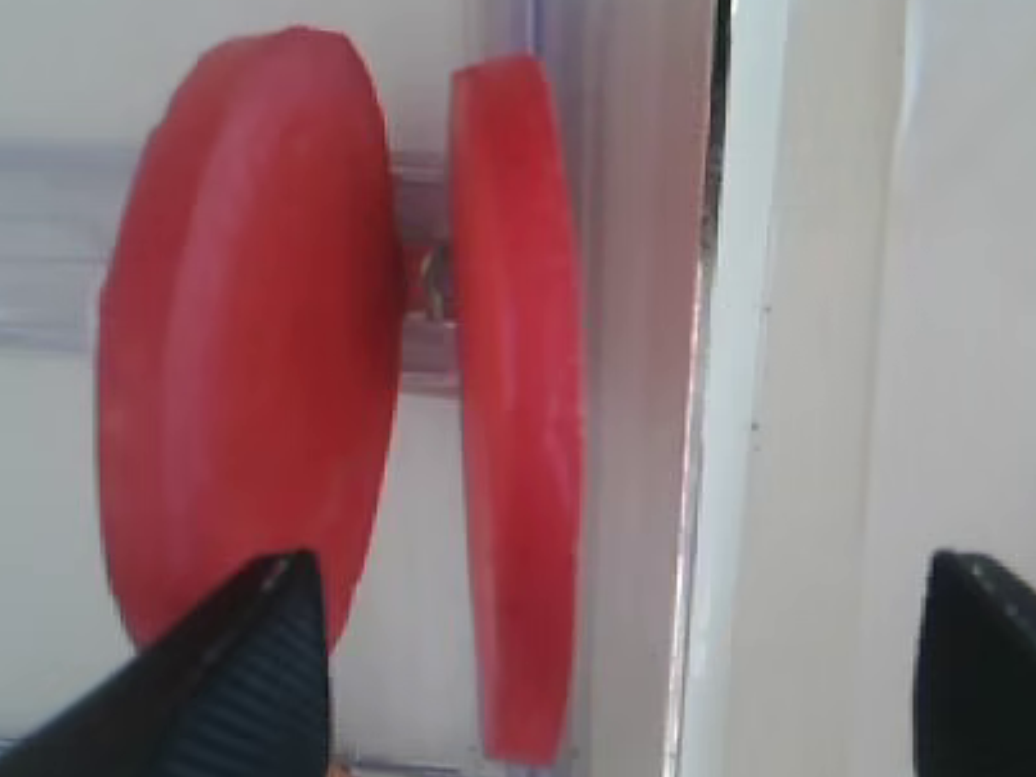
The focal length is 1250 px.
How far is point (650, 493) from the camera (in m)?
0.208
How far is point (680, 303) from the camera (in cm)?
19.5
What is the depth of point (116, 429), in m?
0.113
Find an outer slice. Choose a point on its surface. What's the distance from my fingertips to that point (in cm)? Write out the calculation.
Where the fingertips would meet: at (621, 604), depth ~ 12.1 cm
Outer slice: at (514, 226), depth ~ 11.7 cm
Ahead = object depth - fingertip depth = 11.7 - 12.1 = -0.4 cm
Right of the fingertips ~ -1.0 cm
Down from the fingertips ~ -3.6 cm
Straight-line distance = sqrt(ahead**2 + right**2 + down**2) = sqrt((-0.4)**2 + (-1.0)**2 + (-3.6)**2) = 3.8 cm
